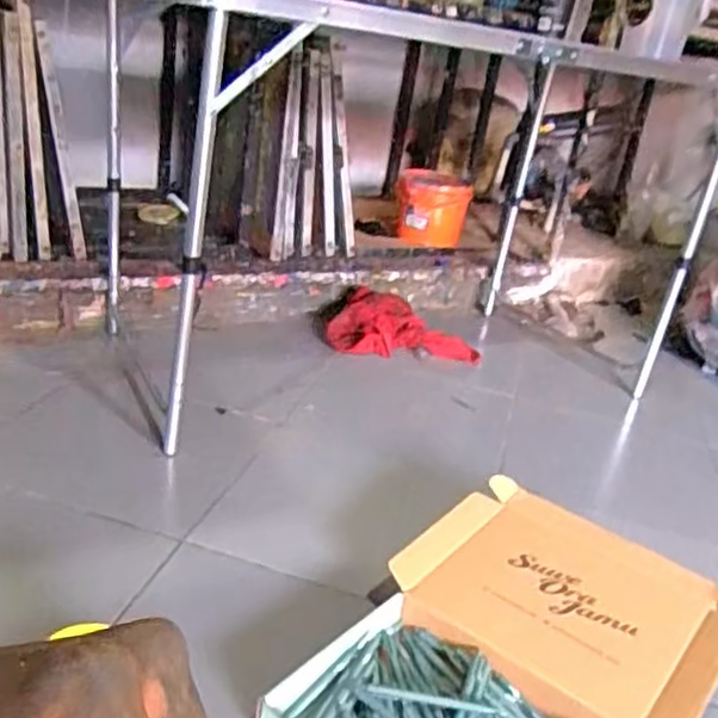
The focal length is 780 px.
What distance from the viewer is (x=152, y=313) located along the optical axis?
5.342 ft

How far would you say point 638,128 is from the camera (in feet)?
8.455

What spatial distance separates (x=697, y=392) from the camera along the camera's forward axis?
1.813m

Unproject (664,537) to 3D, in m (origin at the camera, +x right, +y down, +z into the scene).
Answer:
(0.523, 0.308, 1.338)

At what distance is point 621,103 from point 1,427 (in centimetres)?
201.2

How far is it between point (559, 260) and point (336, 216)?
683 mm

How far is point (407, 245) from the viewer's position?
2147 mm

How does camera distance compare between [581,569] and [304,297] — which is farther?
[304,297]

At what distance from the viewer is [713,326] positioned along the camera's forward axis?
185.7 cm

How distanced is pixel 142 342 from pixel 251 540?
64.7 cm

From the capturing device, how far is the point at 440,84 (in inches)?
95.20

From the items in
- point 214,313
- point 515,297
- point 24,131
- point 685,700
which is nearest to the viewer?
point 685,700

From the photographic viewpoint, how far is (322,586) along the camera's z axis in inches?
39.65

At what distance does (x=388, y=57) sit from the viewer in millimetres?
2434

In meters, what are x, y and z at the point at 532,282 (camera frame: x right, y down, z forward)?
(0.466, -0.203, 2.139)

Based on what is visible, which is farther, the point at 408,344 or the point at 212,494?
the point at 408,344

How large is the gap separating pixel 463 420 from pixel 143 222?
40.59 inches

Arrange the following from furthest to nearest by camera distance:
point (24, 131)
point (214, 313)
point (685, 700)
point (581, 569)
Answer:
1. point (214, 313)
2. point (24, 131)
3. point (581, 569)
4. point (685, 700)

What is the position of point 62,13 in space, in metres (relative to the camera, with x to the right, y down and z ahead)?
(-0.755, -0.874, 2.007)

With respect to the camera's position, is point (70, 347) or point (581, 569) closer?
point (581, 569)

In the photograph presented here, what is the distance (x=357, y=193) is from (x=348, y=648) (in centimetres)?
197.8

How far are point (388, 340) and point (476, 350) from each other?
0.684ft

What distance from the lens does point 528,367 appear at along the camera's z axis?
176.5 centimetres
